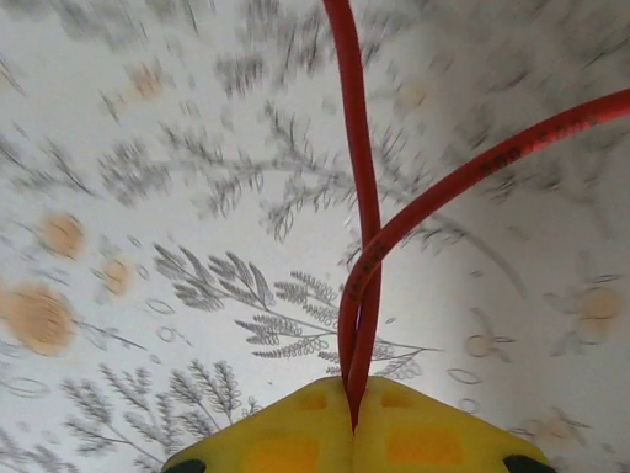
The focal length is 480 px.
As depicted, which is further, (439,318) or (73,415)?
(73,415)

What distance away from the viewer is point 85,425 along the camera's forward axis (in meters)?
0.208

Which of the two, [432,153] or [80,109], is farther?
[80,109]

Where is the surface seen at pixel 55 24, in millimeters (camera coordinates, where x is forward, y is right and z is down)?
(183, -97, -80)

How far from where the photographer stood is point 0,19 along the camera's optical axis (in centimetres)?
18.7

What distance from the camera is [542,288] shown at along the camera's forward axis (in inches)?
6.19

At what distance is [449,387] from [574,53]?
119 mm

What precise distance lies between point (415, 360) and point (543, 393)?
0.148ft

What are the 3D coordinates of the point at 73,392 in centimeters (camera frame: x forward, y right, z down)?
(20.7, -10.0, 6.4)

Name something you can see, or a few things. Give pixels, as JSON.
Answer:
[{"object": "red cable", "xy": [356, 170]}]

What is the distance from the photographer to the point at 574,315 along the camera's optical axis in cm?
15.6

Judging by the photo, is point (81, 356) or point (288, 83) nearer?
point (288, 83)

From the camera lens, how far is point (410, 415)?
0.244 feet

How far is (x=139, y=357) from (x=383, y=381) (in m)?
0.138

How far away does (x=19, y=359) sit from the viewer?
210 mm

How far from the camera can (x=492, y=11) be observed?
0.147m

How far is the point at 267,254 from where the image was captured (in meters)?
0.178

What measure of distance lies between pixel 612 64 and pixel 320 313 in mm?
127
